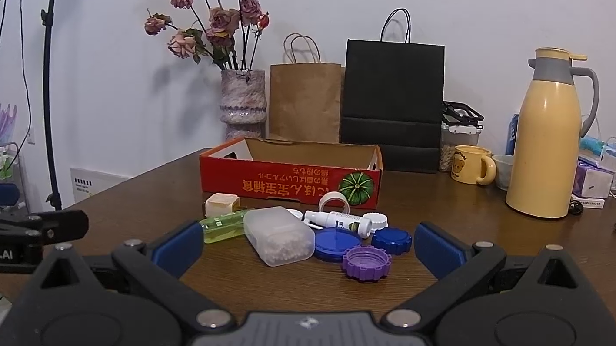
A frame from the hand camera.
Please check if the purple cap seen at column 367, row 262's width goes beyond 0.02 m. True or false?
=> True.
